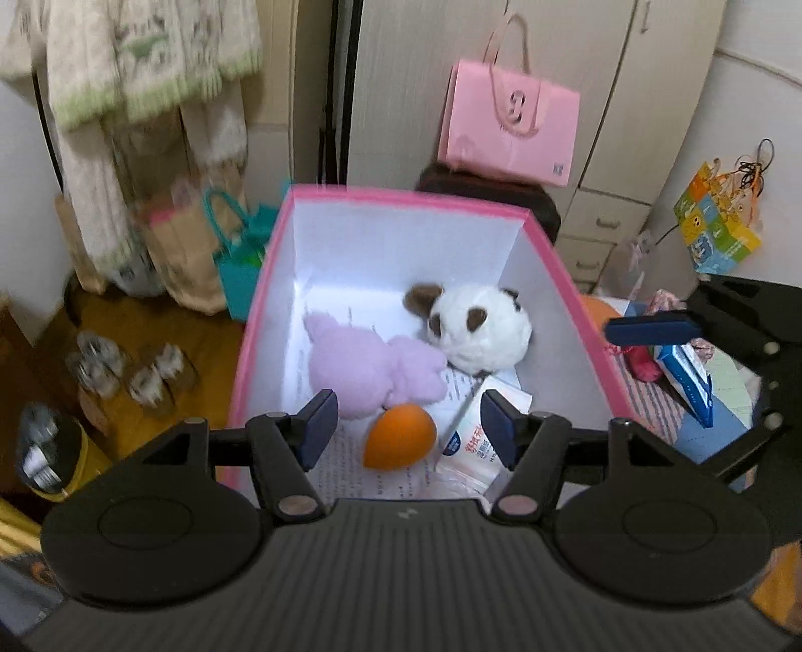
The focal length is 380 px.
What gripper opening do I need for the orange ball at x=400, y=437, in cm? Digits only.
4.4
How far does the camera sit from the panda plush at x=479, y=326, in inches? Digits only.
10.3
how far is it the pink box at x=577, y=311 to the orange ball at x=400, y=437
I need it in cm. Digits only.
14.2
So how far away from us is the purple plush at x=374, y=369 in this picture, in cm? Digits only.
25.3
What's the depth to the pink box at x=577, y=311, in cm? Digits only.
23.2
